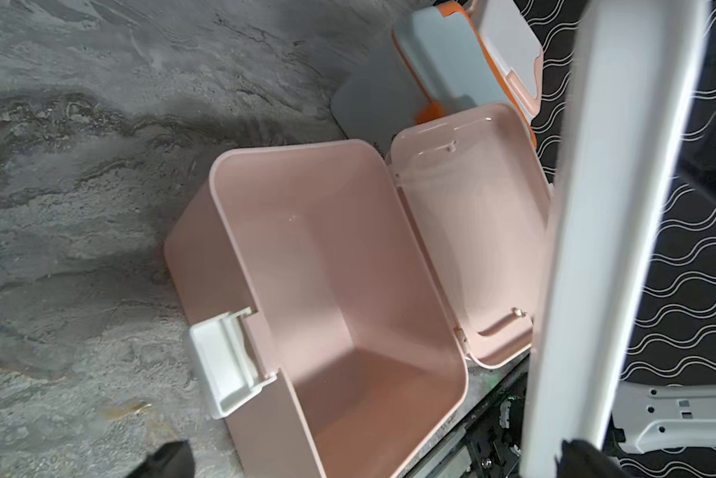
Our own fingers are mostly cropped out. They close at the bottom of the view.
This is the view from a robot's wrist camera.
[request] How far is the white latch at [228, 341] from the end of the gripper fingers?
[reply] ~13.5 centimetres
